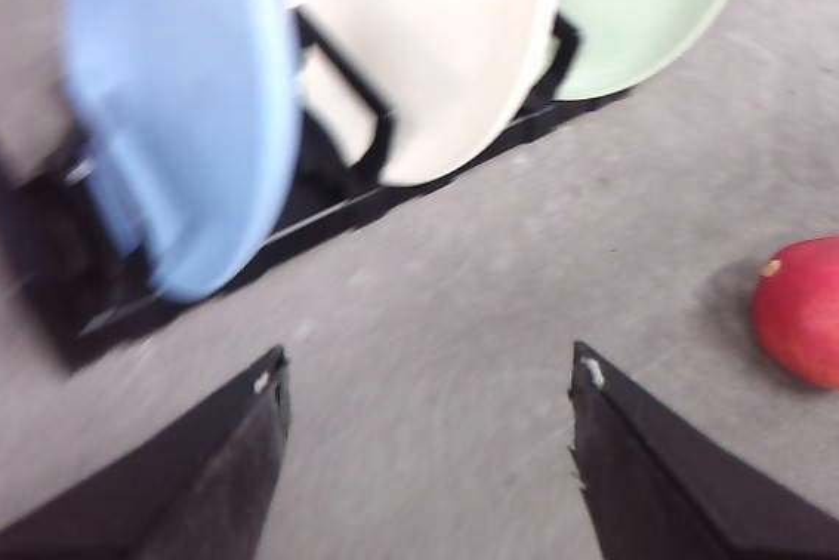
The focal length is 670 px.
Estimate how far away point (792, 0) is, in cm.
61.0
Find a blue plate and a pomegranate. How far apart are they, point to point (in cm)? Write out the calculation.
Blue plate: at (181, 42), depth ≈ 32.8 cm
Pomegranate: at (819, 307), depth ≈ 33.8 cm
Offset in the image plane ≈ 34.1 cm
Depth offset = 33.8 − 32.8 = 1.0 cm
Distance = √(offset in the image plane² + depth offset²) = √(34.1² + 1.0²) = 34.1 cm
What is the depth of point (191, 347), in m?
0.34
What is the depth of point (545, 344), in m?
0.37
